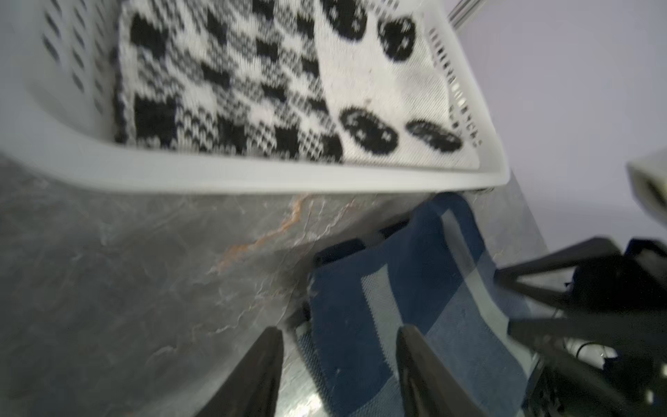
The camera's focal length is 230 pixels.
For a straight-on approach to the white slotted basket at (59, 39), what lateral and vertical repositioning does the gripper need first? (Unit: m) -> 0.104 left, 0.100 up
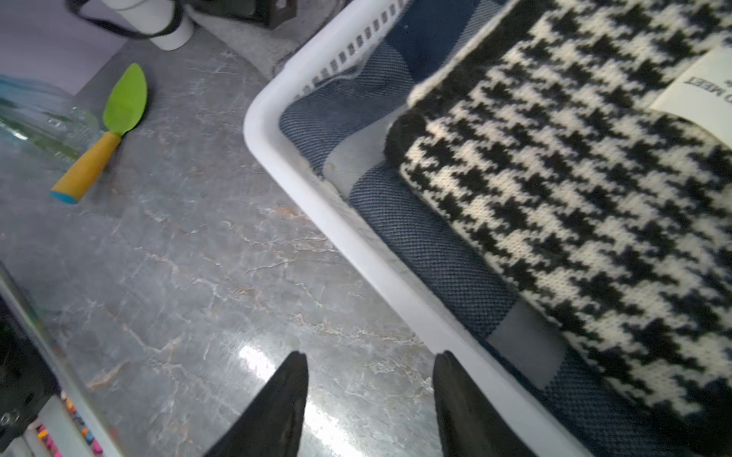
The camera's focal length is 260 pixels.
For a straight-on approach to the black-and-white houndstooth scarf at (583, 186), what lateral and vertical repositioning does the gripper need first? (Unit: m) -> 0.111 right, 0.046 up
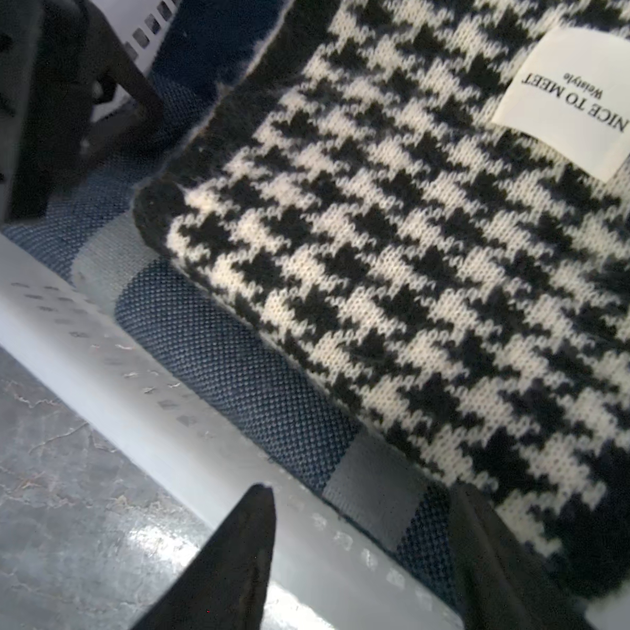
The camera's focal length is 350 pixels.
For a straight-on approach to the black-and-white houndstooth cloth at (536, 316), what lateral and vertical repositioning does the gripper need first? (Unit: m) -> 0.061 right, 0.033 up
